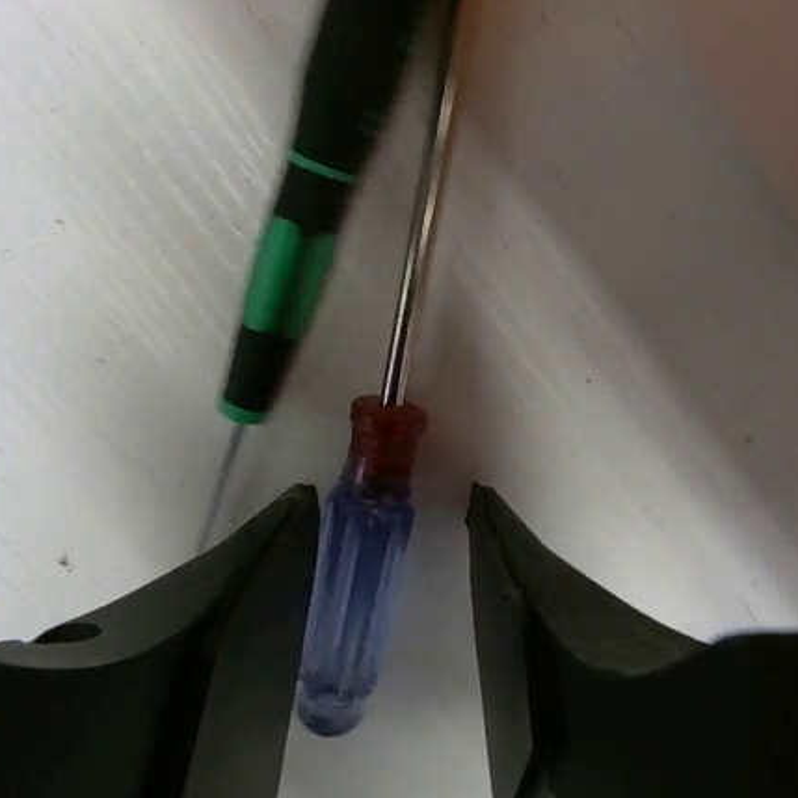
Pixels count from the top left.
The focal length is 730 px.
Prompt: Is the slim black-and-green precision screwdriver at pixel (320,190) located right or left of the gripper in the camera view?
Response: left

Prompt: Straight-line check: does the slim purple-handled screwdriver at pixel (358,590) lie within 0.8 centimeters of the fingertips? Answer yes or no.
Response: no

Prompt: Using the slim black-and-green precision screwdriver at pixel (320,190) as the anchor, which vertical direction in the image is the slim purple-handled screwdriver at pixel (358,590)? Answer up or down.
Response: down

